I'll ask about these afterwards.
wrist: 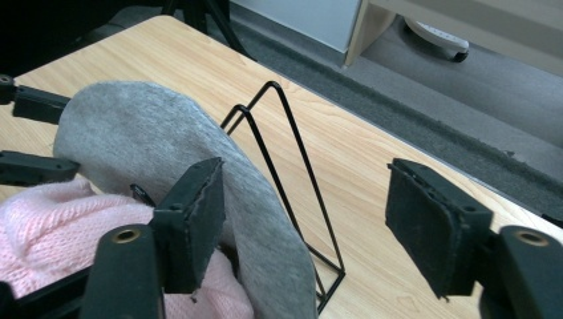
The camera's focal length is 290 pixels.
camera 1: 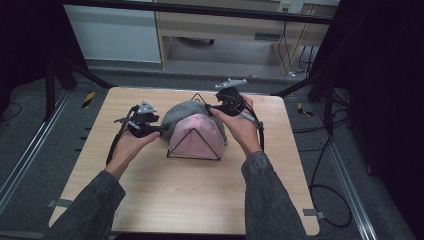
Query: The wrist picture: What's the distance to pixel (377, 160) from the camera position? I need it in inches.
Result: Roughly 14.3 inches from the viewpoint.
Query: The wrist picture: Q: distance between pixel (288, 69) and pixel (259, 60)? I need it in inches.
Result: approx 6.2 inches
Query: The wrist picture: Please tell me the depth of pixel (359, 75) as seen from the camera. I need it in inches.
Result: Around 55.6 inches.
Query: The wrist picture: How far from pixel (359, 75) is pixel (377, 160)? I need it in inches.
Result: Straight line: 45.6 inches.
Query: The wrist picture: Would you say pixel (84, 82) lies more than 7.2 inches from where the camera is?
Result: Yes.
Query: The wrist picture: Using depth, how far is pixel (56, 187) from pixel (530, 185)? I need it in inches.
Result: About 56.1 inches.
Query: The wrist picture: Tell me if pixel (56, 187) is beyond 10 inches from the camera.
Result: No.
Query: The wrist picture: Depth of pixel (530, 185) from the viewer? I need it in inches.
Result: That's 42.8 inches.
